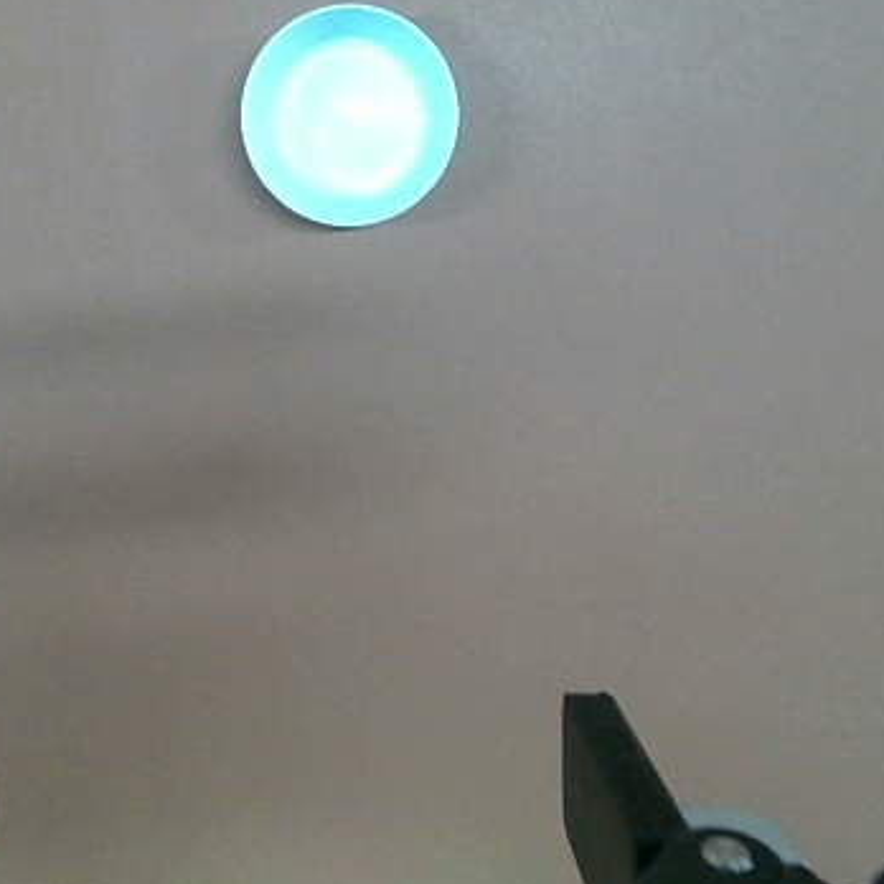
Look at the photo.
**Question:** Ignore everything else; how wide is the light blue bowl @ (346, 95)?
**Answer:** Close to 0.122 m.

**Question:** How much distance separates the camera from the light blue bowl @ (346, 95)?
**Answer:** I'd estimate 0.573 m.

